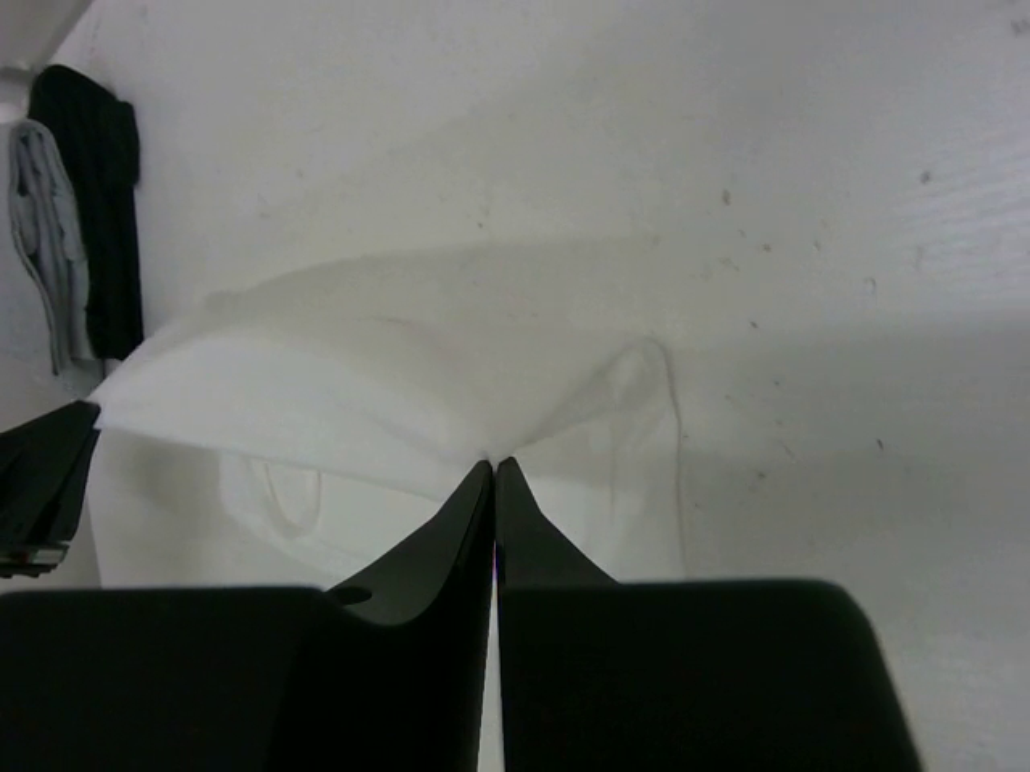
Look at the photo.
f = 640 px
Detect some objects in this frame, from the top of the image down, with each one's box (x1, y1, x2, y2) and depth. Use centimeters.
1. black folded cloth: [29, 66, 143, 360], 45.6 cm
2. gray folded cloth: [0, 119, 103, 397], 46.9 cm

